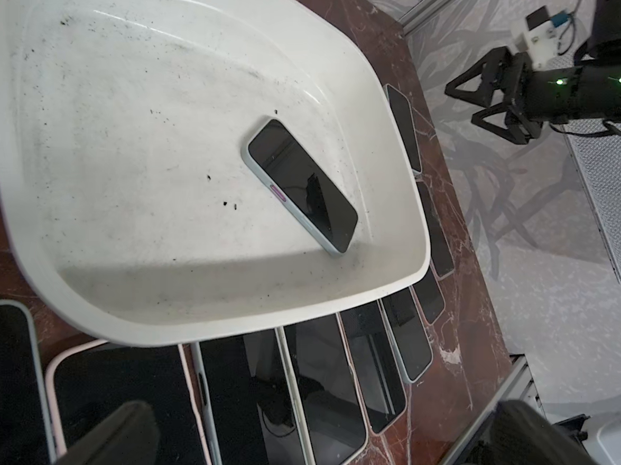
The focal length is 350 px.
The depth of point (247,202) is 32.9 cm.
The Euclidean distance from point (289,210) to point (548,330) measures 61.6 cm.
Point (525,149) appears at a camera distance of 68.3 cm.
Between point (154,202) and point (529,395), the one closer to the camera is point (154,202).
